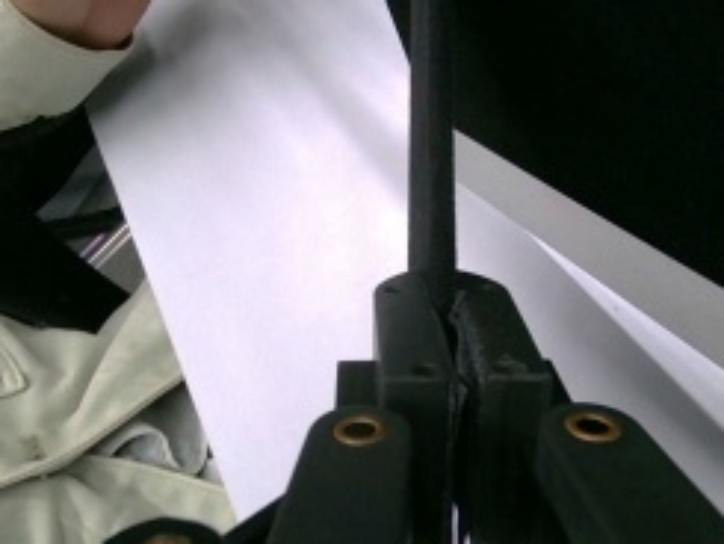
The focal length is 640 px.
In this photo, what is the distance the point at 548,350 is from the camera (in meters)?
0.20

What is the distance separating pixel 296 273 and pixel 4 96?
201mm

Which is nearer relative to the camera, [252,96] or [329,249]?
[329,249]

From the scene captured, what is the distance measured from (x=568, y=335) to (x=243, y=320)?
0.14m

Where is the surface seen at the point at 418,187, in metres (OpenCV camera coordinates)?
(0.009, -0.014, 0.107)

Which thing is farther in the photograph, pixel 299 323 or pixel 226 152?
pixel 226 152

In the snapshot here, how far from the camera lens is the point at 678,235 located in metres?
0.11

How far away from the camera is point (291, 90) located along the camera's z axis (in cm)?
30.7

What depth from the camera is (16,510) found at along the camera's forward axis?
0.878ft

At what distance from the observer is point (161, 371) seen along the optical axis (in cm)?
33.4

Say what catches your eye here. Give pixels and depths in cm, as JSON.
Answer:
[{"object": "leg", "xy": [429, 113], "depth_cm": 10.2}]

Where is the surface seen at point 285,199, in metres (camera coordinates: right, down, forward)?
(-0.034, -0.032, 0.285)

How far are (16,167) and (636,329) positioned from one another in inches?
15.95

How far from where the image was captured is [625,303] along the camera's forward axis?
0.631 feet

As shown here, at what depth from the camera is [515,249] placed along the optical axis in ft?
0.72

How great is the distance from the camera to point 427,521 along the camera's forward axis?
0.252 feet

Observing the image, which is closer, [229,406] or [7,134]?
[229,406]

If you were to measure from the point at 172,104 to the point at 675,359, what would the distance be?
28.3 cm
